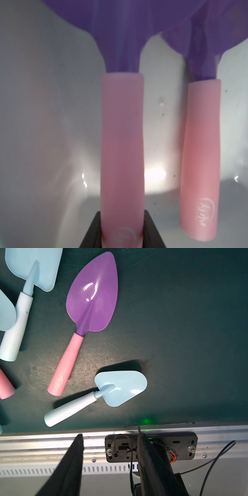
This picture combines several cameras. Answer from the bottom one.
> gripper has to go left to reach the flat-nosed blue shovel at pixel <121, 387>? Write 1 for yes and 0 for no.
0
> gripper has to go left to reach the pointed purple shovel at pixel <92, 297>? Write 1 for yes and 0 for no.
1
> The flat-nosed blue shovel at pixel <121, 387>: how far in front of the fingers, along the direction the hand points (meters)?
0.15 meters
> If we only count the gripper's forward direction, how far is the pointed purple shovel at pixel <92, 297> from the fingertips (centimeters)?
17 centimeters
